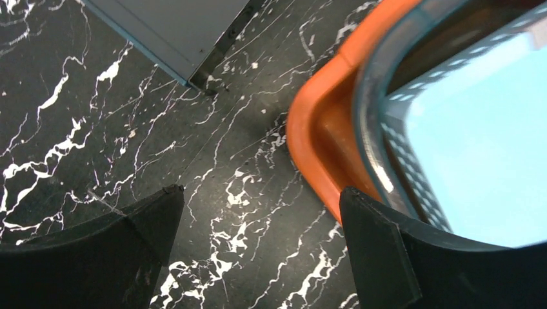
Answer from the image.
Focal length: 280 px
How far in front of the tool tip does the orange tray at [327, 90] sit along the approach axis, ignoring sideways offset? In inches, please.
Roughly 3.0 inches.
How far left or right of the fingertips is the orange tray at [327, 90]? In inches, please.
Right 1.8 inches.
